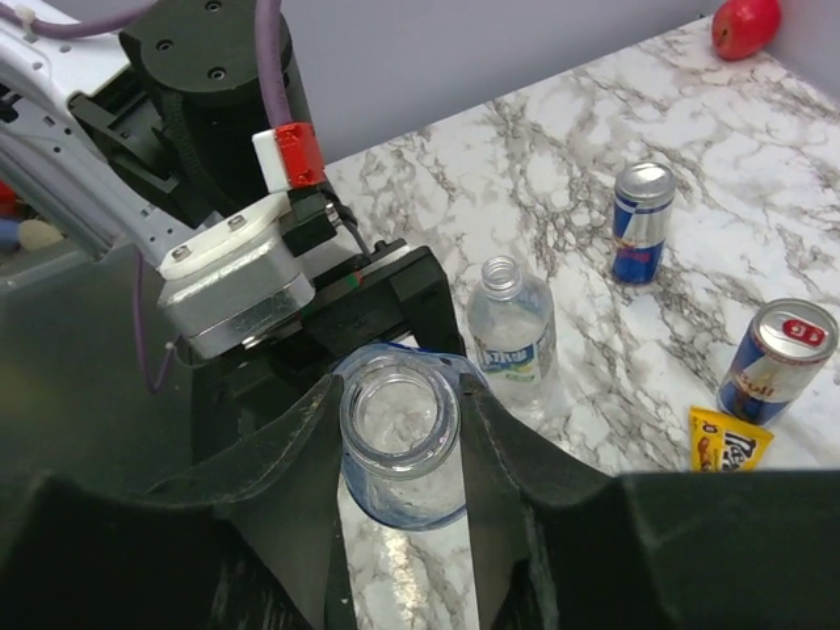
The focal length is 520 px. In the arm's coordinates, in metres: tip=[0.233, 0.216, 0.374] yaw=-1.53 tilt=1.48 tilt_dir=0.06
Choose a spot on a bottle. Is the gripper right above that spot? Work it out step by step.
Bottle: pixel (512, 302)
Spot straight below the gripper: (408, 395)
Gap right in the picture: about 0.030 m
Gap up in the picture: about 0.158 m
Picture right, in the arm's axes = (cos(yaw), sin(yaw)) = (cos(-1.53), sin(-1.53)) = (0.041, -0.999)
Picture up, in the arm's axes = (-sin(yaw), cos(yaw)) = (0.999, 0.041)
Move = gap right * picture right + gap up * picture up = 0.030 * (0.041, -0.999) + 0.158 * (0.999, 0.041) = (0.159, -0.023) m
New position = tip + move = (0.233, 0.216) + (0.159, -0.023) = (0.392, 0.193) m
Length of the move = sqrt(0.159^2 + (-0.023)^2) = 0.161 m
Lined up (within 0.02 m)? 0.161 >= 0.02, so no
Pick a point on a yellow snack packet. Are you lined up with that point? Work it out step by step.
Yellow snack packet: pixel (744, 442)
Spot straight below the gripper: (408, 395)
Gap right in the picture: about 0.202 m
Gap up in the picture: about 0.086 m (measured in the arm's xy plane; from this camera angle, the point appears below the landing spot)
Picture right, in the arm's axes = (cos(yaw), sin(yaw)) = (cos(-1.53), sin(-1.53)) = (0.041, -0.999)
Picture up, in the arm's axes = (-sin(yaw), cos(yaw)) = (0.999, 0.041)
Move = gap right * picture right + gap up * picture up = 0.202 * (0.041, -0.999) + 0.086 * (0.999, 0.041) = (0.094, -0.198) m
New position = tip + move = (0.233, 0.216) + (0.094, -0.198) = (0.327, 0.018) m
Length of the move = sqrt(0.094^2 + (-0.198)^2) = 0.219 m
Lined up (within 0.02 m)? 0.219 >= 0.02, so no
